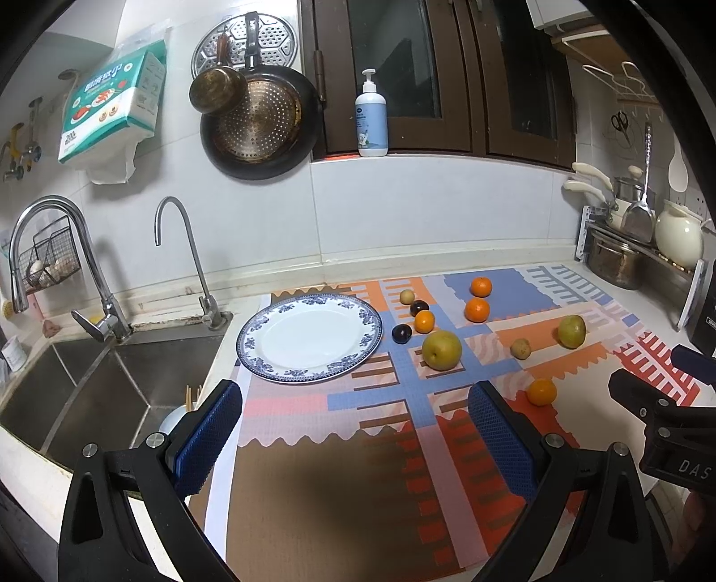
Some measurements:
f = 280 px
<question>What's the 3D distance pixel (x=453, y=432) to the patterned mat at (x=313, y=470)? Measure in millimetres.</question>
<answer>142</answer>
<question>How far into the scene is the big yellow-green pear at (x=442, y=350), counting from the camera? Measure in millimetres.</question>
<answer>304</answer>
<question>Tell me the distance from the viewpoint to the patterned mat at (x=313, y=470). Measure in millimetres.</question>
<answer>221</answer>
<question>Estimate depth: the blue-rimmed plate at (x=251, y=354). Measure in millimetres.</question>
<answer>365</answer>
